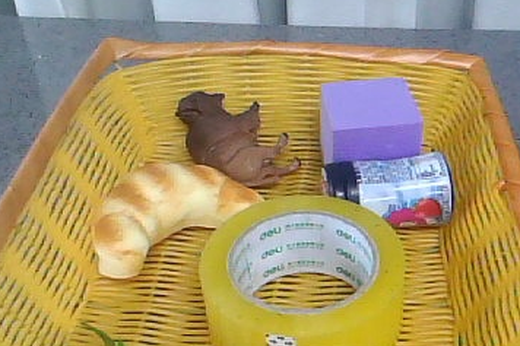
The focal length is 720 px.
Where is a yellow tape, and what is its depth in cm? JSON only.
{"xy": [284, 235], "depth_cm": 41.9}
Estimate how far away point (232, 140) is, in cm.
49.6
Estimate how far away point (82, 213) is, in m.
0.43
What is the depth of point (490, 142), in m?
0.47
